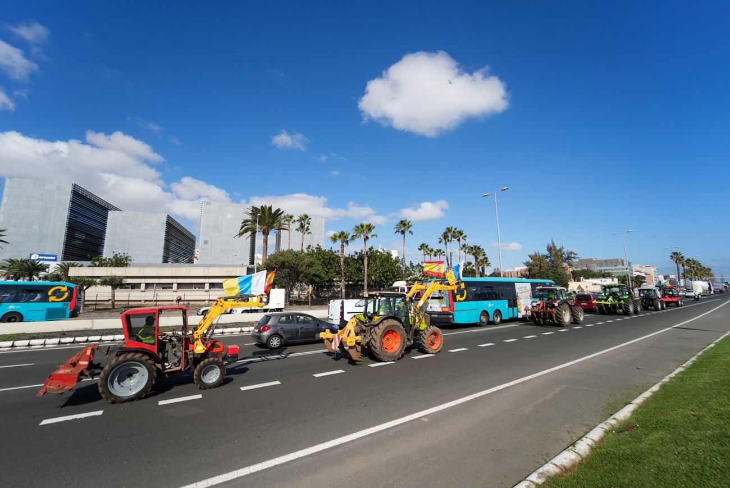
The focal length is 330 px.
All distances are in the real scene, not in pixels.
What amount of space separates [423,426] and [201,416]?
3922 millimetres

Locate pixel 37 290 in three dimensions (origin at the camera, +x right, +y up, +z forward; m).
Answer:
(-21.90, -3.08, 22.16)

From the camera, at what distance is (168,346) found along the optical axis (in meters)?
7.73

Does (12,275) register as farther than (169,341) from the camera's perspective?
Yes

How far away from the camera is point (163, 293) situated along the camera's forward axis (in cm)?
4888

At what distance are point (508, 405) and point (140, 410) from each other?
23.1 ft

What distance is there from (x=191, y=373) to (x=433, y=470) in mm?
7069

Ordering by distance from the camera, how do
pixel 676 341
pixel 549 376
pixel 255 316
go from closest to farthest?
pixel 549 376 → pixel 676 341 → pixel 255 316

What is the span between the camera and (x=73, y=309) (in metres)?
24.0

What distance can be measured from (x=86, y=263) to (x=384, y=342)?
79318 millimetres

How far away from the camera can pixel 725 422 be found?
4.64m

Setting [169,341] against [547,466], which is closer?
[547,466]

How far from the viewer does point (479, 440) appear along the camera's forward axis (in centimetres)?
493

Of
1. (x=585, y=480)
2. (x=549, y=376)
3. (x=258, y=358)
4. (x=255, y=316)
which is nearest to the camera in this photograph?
(x=585, y=480)

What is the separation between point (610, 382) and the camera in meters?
7.86

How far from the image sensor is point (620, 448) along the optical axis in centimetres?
423

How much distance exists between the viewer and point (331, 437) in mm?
5043

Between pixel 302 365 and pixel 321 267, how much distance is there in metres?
33.7

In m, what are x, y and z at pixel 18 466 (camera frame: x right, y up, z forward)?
(-4.48, -2.88, 4.29)

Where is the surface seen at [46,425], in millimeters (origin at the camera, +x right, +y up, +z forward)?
(-5368, -3070, 5594)

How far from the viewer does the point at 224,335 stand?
17.9 metres

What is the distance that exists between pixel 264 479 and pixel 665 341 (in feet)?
54.9
